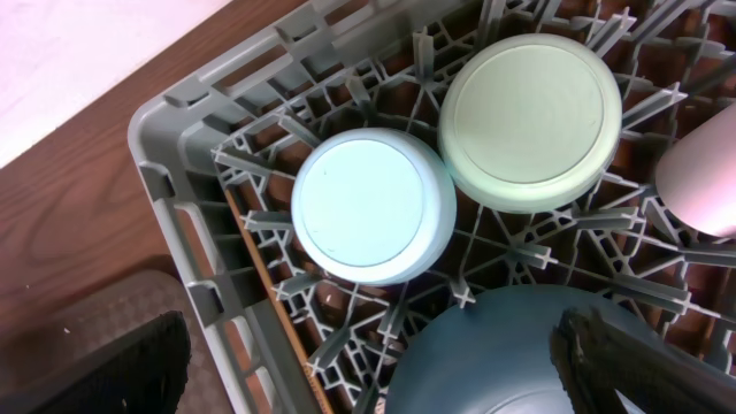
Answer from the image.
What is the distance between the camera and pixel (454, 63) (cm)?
approximately 31.1cm
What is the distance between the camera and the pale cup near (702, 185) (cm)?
approximately 21.7cm
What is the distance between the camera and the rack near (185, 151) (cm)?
approximately 31.2cm
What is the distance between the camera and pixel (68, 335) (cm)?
approximately 37.9cm
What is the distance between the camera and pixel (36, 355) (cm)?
approximately 38.6cm
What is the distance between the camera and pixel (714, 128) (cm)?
approximately 21.0cm
